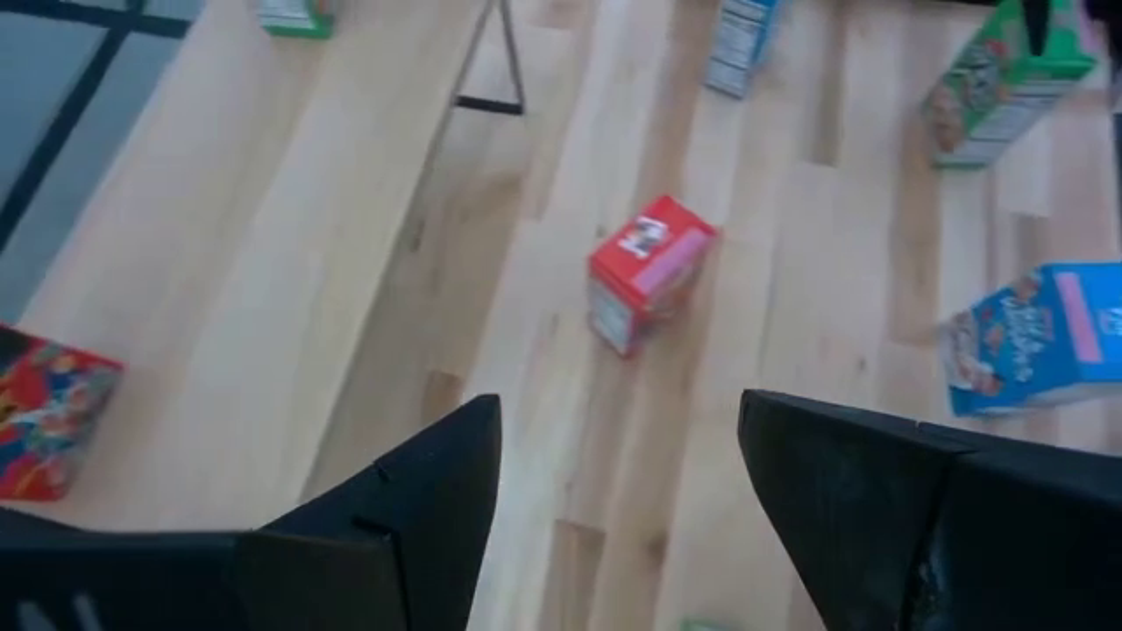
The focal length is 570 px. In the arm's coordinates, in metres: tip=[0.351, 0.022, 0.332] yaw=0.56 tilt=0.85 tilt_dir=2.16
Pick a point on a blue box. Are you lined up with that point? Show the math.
Blue box: pixel (1029, 349)
Going straight down, the gripper lands at: (603, 570)
Offset right in the image: about 0.268 m
Offset up in the image: about 0.114 m
Image right, in the arm's axes = (cos(yaw), sin(yaw)) = (cos(0.56), sin(0.56)) = (0.847, 0.531)
Image up, in the arm's axes = (-sin(yaw), cos(yaw)) = (-0.531, 0.847)
Move = offset right * image right + offset up * image up = 0.268 * (0.847, 0.531) + 0.114 * (-0.531, 0.847) = (0.166, 0.239) m
New position = tip + move = (0.351, 0.022) + (0.166, 0.239) = (0.517, 0.261) m
Distance to move = sqrt(0.166^2 + 0.239^2) = 0.291 m
Lined up (within 0.02 m)? 0.291 >= 0.02, so no
